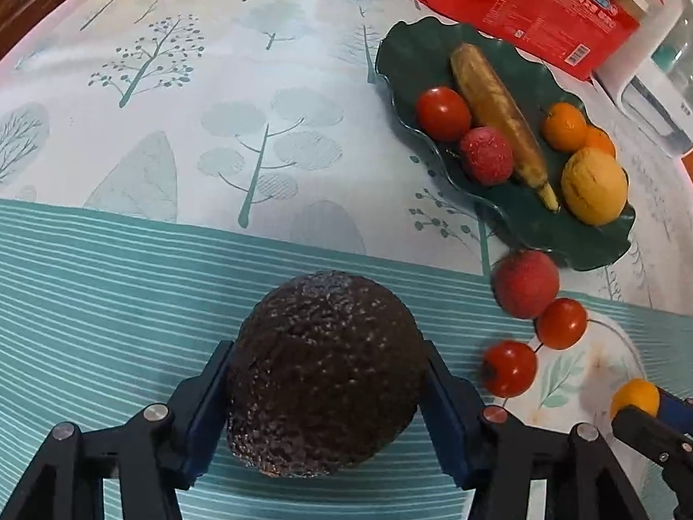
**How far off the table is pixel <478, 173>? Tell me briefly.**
It's 2.2 centimeters up.

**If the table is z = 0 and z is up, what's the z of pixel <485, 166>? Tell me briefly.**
It's 2.7 centimeters up.

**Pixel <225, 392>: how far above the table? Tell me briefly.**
It's 3.4 centimeters up.

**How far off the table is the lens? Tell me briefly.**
The camera is at 13.8 centimeters.

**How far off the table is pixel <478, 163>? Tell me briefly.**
It's 2.6 centimeters up.

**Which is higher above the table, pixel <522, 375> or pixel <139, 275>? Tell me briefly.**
It's pixel <522, 375>.

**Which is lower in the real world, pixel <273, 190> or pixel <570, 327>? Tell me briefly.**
Pixel <273, 190> is lower.

